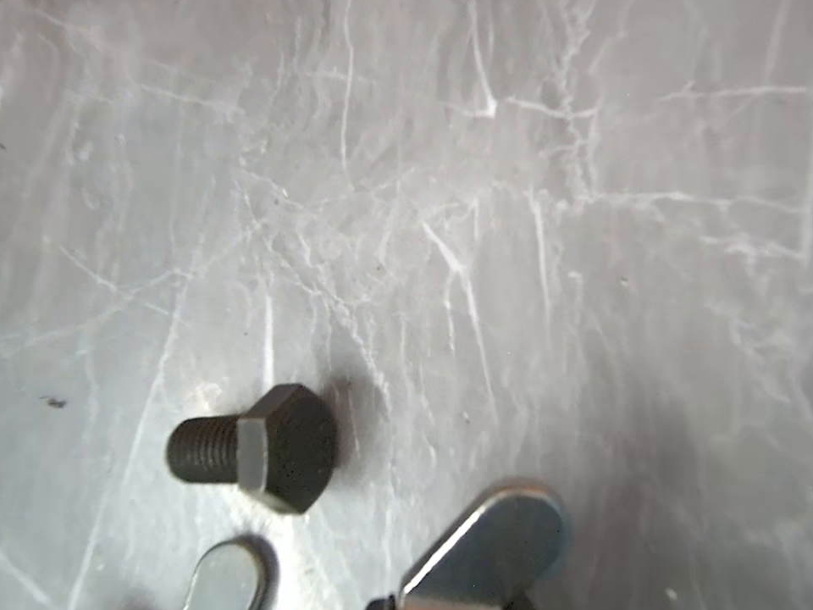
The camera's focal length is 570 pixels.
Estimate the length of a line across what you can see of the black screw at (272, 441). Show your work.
Actual size ≈ 3.1 cm
Edges: (197, 418), (335, 462)
Size in the image = √((335 − 197)² + (462 − 418)²) = 145 px
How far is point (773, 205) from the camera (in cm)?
11.2
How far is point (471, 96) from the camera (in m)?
0.130
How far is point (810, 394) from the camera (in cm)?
10.6
